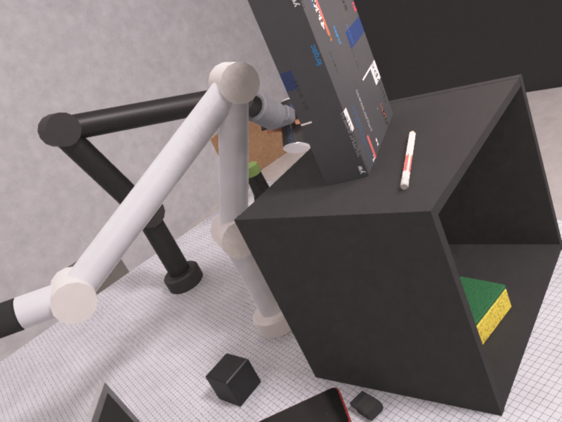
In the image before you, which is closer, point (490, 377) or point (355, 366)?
point (490, 377)

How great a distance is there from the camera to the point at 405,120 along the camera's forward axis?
0.720 m

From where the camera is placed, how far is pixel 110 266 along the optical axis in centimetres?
73.7

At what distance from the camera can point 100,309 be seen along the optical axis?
126.8cm

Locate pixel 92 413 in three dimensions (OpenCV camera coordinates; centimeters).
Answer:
(-18.4, 19.8, 53.1)

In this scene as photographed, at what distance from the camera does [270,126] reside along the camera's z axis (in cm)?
123.4

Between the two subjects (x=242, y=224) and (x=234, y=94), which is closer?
(x=242, y=224)

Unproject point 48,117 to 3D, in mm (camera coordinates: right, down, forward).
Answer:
(-420, -168, 982)

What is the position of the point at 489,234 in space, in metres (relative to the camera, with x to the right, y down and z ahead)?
(0.324, 0.036, 0.842)

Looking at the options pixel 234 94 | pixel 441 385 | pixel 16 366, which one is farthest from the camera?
pixel 16 366

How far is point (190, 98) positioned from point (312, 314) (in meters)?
0.580

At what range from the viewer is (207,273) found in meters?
1.197

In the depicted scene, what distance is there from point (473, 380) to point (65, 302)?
50.5 centimetres

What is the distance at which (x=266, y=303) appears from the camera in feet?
2.868

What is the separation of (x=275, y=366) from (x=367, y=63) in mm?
461

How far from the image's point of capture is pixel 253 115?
1.191 metres

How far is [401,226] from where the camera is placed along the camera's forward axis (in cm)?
52.2

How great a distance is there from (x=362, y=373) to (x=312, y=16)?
437 mm

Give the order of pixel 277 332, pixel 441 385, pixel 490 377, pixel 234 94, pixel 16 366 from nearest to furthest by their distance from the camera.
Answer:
pixel 490 377
pixel 441 385
pixel 234 94
pixel 277 332
pixel 16 366

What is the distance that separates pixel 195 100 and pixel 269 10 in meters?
0.562

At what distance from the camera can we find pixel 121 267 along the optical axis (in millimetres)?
1971

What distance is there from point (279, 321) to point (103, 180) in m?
0.452
